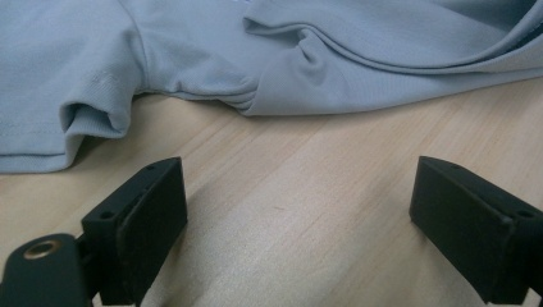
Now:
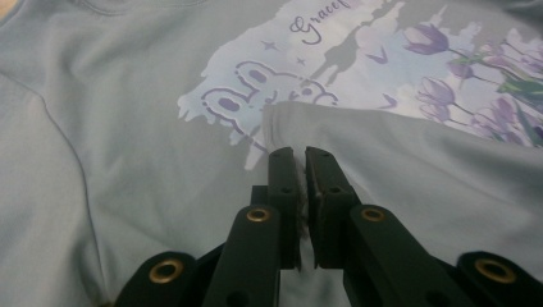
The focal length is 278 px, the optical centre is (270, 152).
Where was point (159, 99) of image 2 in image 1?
out of view
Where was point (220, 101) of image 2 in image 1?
out of view
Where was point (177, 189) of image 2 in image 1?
[206, 35]
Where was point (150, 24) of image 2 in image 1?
out of view
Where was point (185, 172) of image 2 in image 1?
[213, 26]
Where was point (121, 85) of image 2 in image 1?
out of view
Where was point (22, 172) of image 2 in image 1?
[78, 18]
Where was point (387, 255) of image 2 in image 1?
on the gripper
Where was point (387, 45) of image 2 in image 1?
out of view
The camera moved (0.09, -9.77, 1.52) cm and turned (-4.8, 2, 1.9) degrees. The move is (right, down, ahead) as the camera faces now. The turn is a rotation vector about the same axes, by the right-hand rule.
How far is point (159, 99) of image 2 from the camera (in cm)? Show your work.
In image 1: out of view, so can't triangulate
Estimated depth ≈ 16.5 cm
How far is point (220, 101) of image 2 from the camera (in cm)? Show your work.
In image 1: out of view, so can't triangulate
Estimated depth ≈ 16.6 cm
